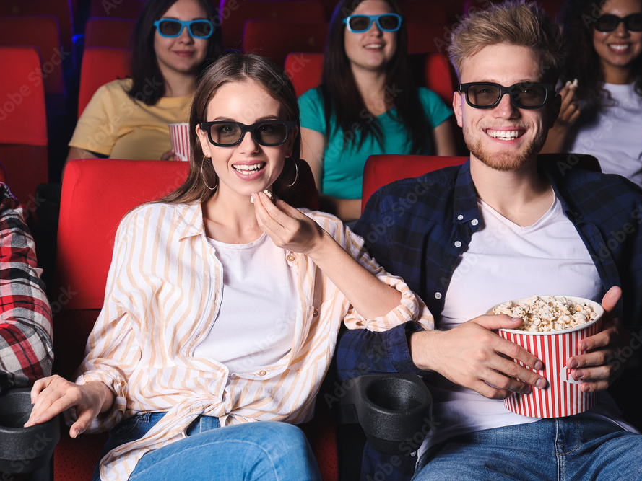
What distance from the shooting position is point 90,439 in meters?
1.10

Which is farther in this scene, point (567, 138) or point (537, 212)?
point (567, 138)

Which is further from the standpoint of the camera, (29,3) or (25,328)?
(29,3)

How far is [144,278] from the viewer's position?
1.09 meters

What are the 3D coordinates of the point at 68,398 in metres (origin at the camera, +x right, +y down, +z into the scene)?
(-0.36, 0.23, 0.91)

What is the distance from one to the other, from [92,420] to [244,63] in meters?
0.67

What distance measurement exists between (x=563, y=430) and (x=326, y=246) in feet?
1.64

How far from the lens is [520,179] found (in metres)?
1.27

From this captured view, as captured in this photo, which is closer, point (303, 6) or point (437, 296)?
point (437, 296)

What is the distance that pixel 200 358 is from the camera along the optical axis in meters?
1.08

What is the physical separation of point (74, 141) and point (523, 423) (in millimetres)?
1757

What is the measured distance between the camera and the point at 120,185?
1306 millimetres

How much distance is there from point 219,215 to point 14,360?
0.44m

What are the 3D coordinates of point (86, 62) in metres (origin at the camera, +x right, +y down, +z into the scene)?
(-0.90, -0.69, 2.44)

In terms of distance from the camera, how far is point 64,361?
47.7 inches

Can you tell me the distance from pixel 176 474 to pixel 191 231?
42cm

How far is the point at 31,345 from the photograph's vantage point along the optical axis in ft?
3.36

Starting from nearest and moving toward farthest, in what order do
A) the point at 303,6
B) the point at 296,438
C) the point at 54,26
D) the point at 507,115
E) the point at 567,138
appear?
the point at 296,438
the point at 507,115
the point at 567,138
the point at 54,26
the point at 303,6

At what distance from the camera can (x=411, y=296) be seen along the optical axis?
1127mm

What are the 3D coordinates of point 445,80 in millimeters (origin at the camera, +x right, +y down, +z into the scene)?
(447, -577, 2306)

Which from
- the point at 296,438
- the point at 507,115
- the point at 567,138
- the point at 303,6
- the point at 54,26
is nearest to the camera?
the point at 296,438

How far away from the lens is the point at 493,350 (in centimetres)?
97

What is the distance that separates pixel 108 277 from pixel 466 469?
0.69 m
